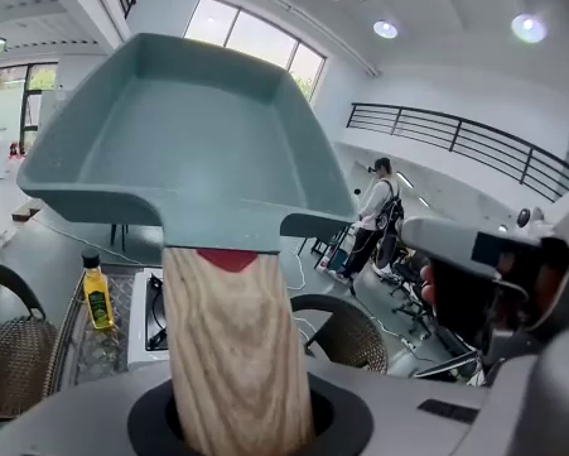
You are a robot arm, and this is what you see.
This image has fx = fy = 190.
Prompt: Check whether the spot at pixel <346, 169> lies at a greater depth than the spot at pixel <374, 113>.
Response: yes

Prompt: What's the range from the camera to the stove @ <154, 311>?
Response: 33 cm

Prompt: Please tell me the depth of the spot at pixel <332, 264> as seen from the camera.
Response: 285 cm

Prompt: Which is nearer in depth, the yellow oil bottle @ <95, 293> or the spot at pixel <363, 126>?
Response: the yellow oil bottle @ <95, 293>

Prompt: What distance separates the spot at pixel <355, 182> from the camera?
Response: 660 cm

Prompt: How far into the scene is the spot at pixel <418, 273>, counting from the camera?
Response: 309 cm

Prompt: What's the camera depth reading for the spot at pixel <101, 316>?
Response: 27 cm

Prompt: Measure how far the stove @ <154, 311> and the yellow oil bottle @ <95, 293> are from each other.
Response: 14 cm

